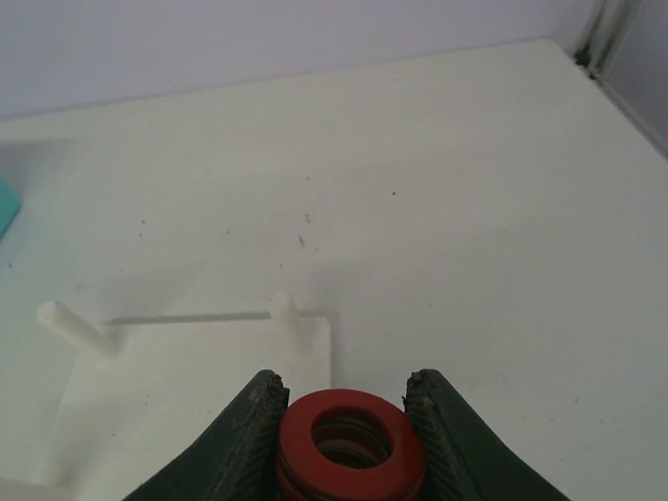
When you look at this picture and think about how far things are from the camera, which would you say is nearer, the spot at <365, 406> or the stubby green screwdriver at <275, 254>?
Can't see any stubby green screwdriver
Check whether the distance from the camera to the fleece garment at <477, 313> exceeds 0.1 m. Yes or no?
Not in the image
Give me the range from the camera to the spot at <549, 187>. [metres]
0.337 m
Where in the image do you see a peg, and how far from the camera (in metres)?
<283, 305>, 0.282 m
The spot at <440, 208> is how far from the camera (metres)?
0.331 m
